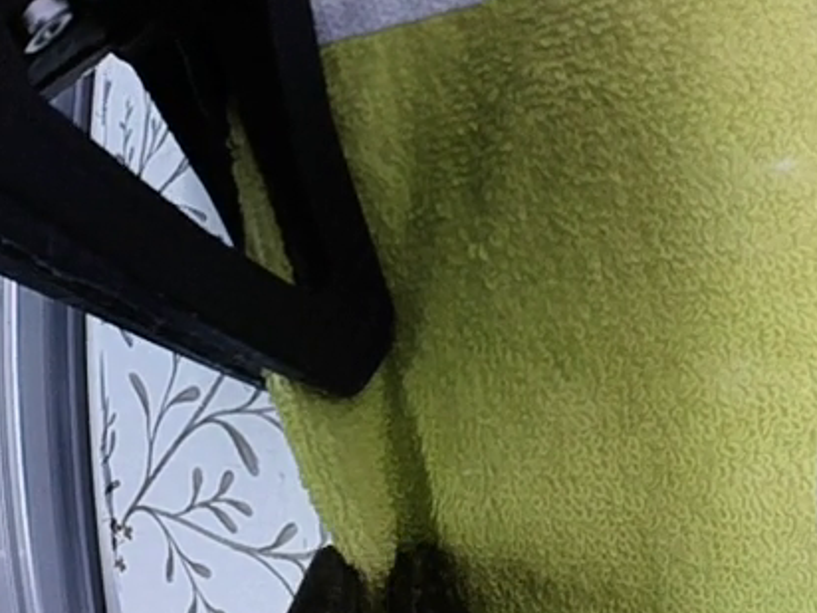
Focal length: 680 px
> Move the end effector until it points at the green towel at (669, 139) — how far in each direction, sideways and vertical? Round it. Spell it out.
right by three centimetres, then up by six centimetres
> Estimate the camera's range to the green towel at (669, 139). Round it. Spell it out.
seven centimetres
